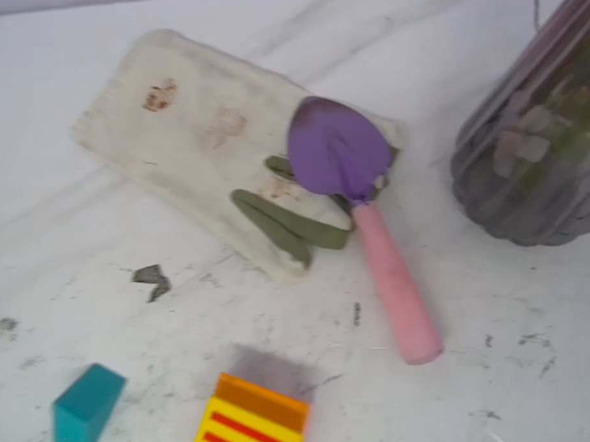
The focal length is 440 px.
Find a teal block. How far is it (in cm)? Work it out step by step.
Position in the image: (86, 404)
Edges: (58, 398), (106, 421)
Span in the image = √((106 - 58)² + (421 - 398)²) = 53 px
Actual span ≈ 3.5 cm
Distance from the camera = focal length × actual span / span in the image = 440 × 3.5 / 53 = 29.1 cm
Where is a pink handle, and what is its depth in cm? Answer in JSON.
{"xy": [421, 345], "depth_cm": 26.4}
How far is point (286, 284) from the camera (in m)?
0.316
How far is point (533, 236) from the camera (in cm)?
27.8
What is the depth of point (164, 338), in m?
0.319
